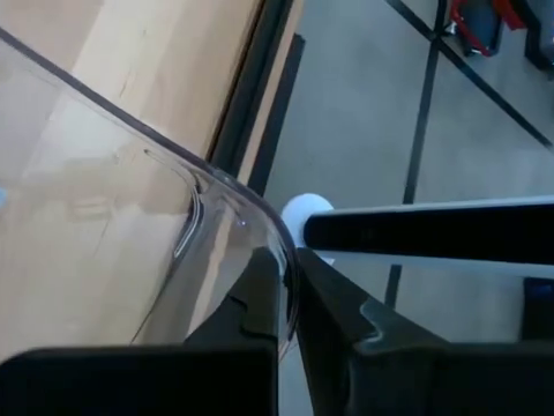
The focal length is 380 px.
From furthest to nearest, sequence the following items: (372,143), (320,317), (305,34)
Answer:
(372,143) > (305,34) > (320,317)

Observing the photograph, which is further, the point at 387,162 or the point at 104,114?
the point at 387,162

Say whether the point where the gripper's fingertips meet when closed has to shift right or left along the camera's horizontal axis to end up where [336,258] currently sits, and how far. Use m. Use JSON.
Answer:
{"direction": "right", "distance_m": 0.191}

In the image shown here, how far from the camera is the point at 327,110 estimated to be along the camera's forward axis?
1463 millimetres

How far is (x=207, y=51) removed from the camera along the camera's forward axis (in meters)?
0.264

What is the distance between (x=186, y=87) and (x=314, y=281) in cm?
20.7

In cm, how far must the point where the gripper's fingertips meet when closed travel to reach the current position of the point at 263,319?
4.3

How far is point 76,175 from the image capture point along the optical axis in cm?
21.1

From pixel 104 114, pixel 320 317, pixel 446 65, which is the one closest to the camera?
pixel 320 317

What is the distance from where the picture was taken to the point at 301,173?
53.75 inches

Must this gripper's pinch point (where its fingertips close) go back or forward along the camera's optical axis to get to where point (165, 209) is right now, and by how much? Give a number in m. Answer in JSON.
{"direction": "forward", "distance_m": 0.130}

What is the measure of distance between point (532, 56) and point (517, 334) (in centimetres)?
161.6

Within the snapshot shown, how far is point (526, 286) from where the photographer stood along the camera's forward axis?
220.3 centimetres

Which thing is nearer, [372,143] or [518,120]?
[372,143]

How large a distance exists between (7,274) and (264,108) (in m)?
0.191

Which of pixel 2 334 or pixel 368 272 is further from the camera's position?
pixel 368 272

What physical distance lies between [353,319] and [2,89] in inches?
8.72

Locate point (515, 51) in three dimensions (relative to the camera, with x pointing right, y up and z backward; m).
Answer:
(1.443, 0.952, -2.401)

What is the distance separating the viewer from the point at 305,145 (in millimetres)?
1384

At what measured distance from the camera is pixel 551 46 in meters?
2.255

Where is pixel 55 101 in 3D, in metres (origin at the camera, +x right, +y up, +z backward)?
(-0.128, 0.062, -0.207)

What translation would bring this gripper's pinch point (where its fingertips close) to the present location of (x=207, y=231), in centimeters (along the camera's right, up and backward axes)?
(-4.8, 0.3, -13.7)

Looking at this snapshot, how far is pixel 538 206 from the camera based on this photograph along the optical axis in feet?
2.553

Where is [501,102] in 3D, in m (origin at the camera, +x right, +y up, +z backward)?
(1.278, 0.604, -2.254)

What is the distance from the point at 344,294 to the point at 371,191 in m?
1.537

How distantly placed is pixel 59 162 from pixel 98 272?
2.65 inches

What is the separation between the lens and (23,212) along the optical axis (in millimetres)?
194
